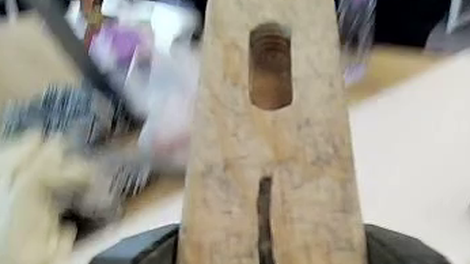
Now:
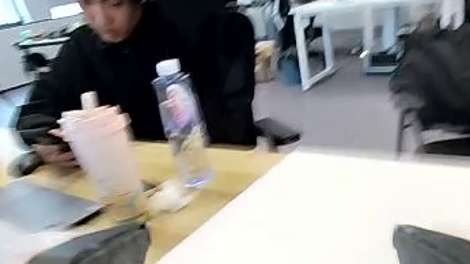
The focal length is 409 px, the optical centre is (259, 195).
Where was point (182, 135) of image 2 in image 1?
[351, 19]
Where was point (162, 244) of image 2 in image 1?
hidden
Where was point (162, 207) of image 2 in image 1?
hidden
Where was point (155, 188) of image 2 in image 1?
hidden
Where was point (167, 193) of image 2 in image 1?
hidden
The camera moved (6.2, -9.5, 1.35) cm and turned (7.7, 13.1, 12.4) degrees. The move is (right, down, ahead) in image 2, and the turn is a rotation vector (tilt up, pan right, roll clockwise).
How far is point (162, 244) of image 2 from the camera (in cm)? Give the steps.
In image 1: hidden, so can't triangulate
Depth ≈ 55.0 cm
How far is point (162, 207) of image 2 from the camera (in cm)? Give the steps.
In image 1: hidden, so can't triangulate
Depth ≈ 64.1 cm
